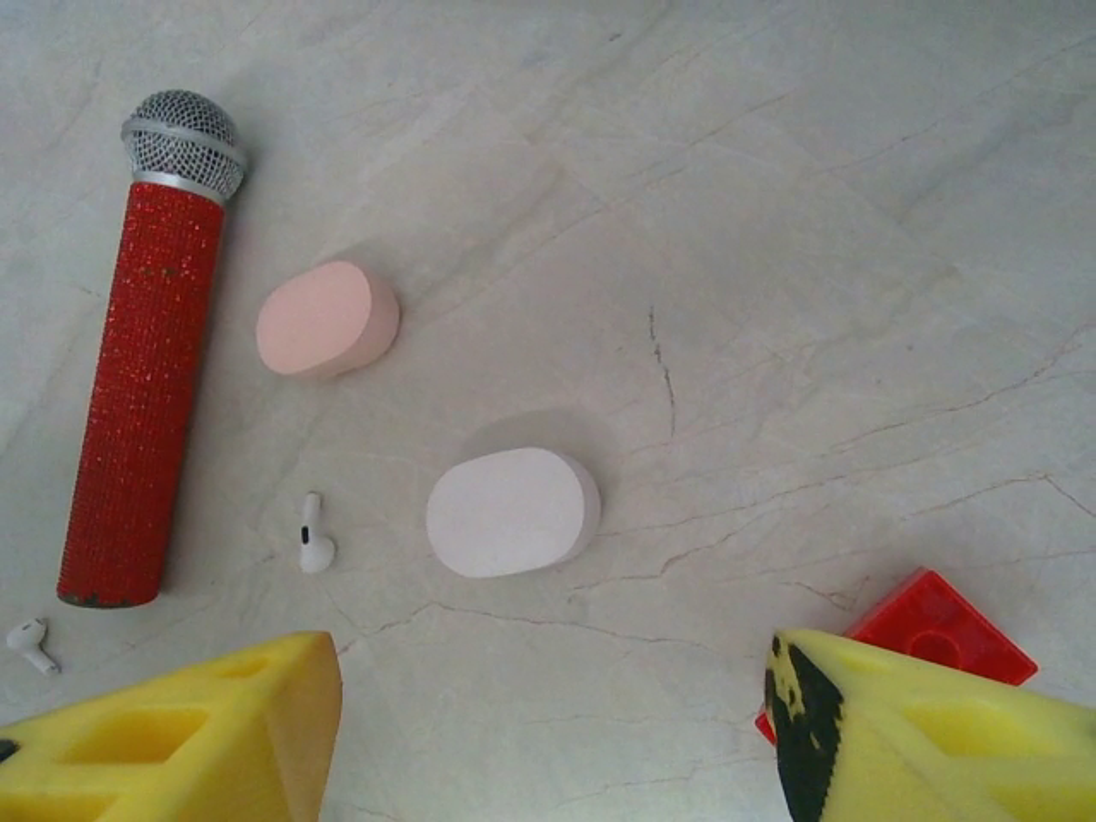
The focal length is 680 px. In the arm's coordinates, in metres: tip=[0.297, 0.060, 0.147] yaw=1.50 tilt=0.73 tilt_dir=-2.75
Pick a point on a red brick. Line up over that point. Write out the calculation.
Red brick: pixel (934, 634)
Spot straight below the gripper: (707, 592)
Gap right in the picture: about 0.061 m
Gap up in the picture: about -0.009 m
Picture right, in the arm's axes = (cos(yaw), sin(yaw)) = (cos(1.50), sin(1.50)) = (0.071, 0.997)
Picture up, in the arm's axes = (-sin(yaw), cos(yaw)) = (-0.997, 0.071)
Move = gap right * picture right + gap up * picture up = 0.061 * (0.071, 0.997) + (-0.009) * (-0.997, 0.071) = (0.013, 0.060) m
New position = tip + move = (0.297, 0.060) + (0.013, 0.060) = (0.310, 0.120) m
Distance to move = sqrt(0.013^2 + 0.060^2) = 0.061 m
Lined up to begin with (within 0.02 m)? 0.061 >= 0.02, so no
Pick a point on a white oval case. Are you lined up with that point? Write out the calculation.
White oval case: pixel (511, 511)
Spot straight below the gripper: (707, 592)
Gap right in the picture: about -0.058 m
Gap up in the picture: about 0.026 m
Picture right, in the arm's axes = (cos(yaw), sin(yaw)) = (cos(1.50), sin(1.50)) = (0.071, 0.997)
Picture up, in the arm's axes = (-sin(yaw), cos(yaw)) = (-0.997, 0.071)
Move = gap right * picture right + gap up * picture up = -0.058 * (0.071, 0.997) + 0.026 * (-0.997, 0.071) = (-0.030, -0.056) m
New position = tip + move = (0.297, 0.060) + (-0.030, -0.056) = (0.267, 0.004) m
Distance to move = sqrt((-0.030)^2 + (-0.056)^2) = 0.064 m
Lined up (within 0.02 m)? 0.064 >= 0.02, so no
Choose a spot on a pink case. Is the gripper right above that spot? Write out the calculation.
Pink case: pixel (326, 319)
Spot straight below the gripper: (707, 592)
Gap right in the picture: about -0.138 m
Gap up in the picture: about 0.103 m
Picture right, in the arm's axes = (cos(yaw), sin(yaw)) = (cos(1.50), sin(1.50)) = (0.071, 0.997)
Picture up, in the arm's axes = (-sin(yaw), cos(yaw)) = (-0.997, 0.071)
Move = gap right * picture right + gap up * picture up = -0.138 * (0.071, 0.997) + 0.103 * (-0.997, 0.071) = (-0.112, -0.130) m
New position = tip + move = (0.297, 0.060) + (-0.112, -0.130) = (0.185, -0.070) m
Distance to move = sqrt((-0.112)^2 + (-0.130)^2) = 0.172 m
Lined up (within 0.02 m)? 0.172 >= 0.02, so no
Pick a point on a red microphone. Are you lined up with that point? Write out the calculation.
Red microphone: pixel (146, 360)
Spot straight below the gripper: (707, 592)
Gap right in the picture: about -0.230 m
Gap up in the picture: about 0.094 m
Picture right, in the arm's axes = (cos(yaw), sin(yaw)) = (cos(1.50), sin(1.50)) = (0.071, 0.997)
Picture up, in the arm's axes = (-sin(yaw), cos(yaw)) = (-0.997, 0.071)
Move = gap right * picture right + gap up * picture up = -0.230 * (0.071, 0.997) + 0.094 * (-0.997, 0.071) = (-0.110, -0.223) m
New position = tip + move = (0.297, 0.060) + (-0.110, -0.223) = (0.187, -0.163) m
Distance to move = sqrt((-0.110)^2 + (-0.223)^2) = 0.249 m
Lined up (within 0.02 m)? 0.249 >= 0.02, so no
